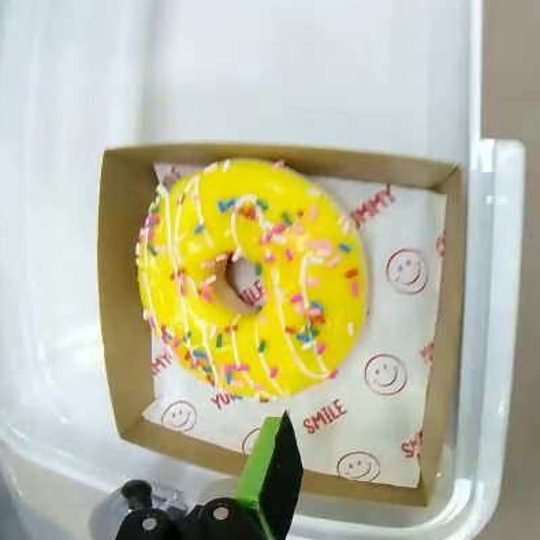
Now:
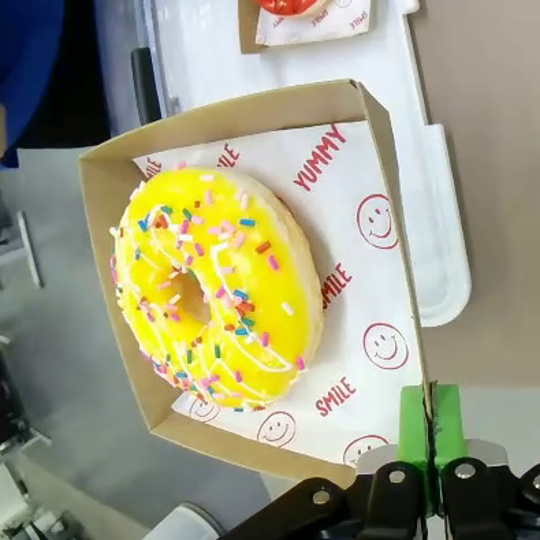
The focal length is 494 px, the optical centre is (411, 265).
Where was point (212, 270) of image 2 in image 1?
moved
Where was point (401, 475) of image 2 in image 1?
on the gripper
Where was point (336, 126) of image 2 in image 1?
moved
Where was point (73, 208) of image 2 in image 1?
out of view
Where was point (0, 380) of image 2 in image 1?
out of view
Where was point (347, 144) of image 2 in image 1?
moved
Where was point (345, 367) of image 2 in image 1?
moved
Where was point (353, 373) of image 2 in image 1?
moved
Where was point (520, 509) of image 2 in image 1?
on the gripper
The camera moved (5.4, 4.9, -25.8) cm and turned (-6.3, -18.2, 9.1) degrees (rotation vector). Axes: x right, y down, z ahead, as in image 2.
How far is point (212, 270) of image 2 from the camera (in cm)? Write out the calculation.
Match in image 1: it moved, so can't triangulate
Depth ≈ 14.4 cm
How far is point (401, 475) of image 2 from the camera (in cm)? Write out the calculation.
Match in image 1: it moves with the camera, so can't triangulate
Depth ≈ 10.1 cm
